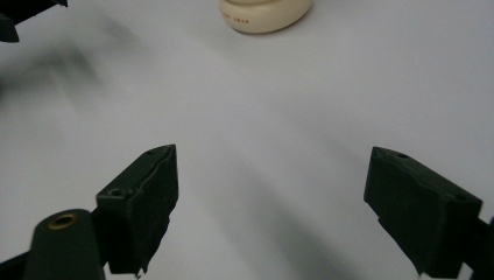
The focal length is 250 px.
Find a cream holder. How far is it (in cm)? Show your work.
Pixel: (253, 15)
Opposite edges: (224, 16), (301, 16)
Size in the image = 301 - 224 = 77 px
Physical size ≈ 8.0 cm
Distance from the camera = focal length * physical size / size in the image = 250 * 8.0 / 77 = 26.0 cm
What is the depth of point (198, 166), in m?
0.19
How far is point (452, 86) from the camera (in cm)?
17.7
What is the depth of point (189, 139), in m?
0.21
